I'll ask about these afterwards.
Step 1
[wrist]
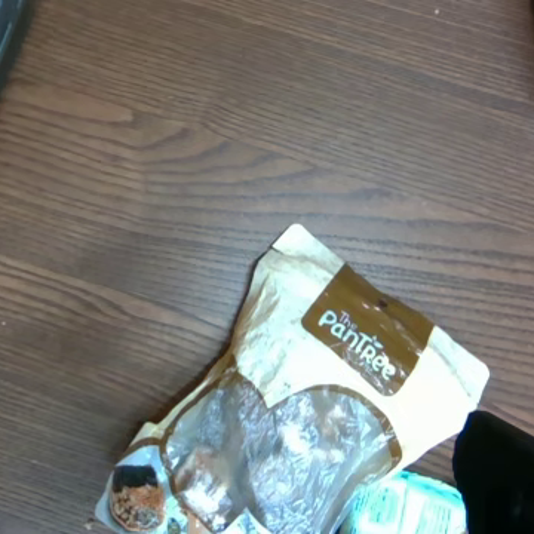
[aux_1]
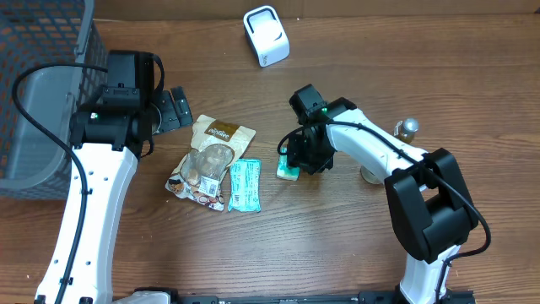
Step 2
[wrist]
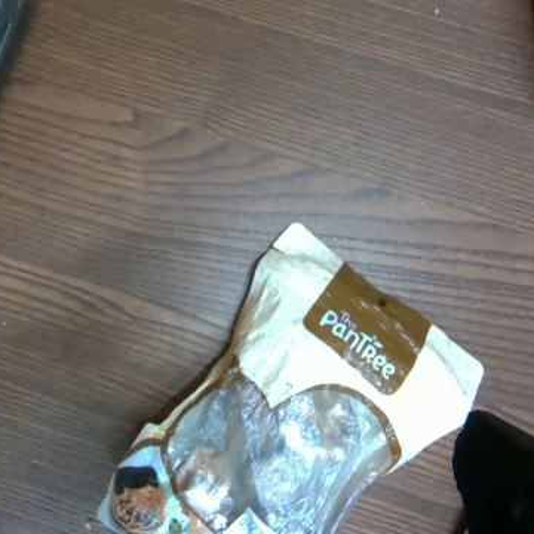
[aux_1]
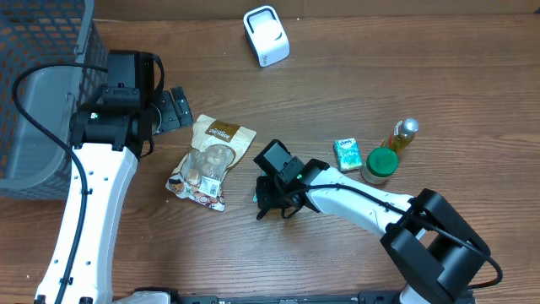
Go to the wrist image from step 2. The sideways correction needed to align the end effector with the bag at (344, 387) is 3.5 inches to the right.
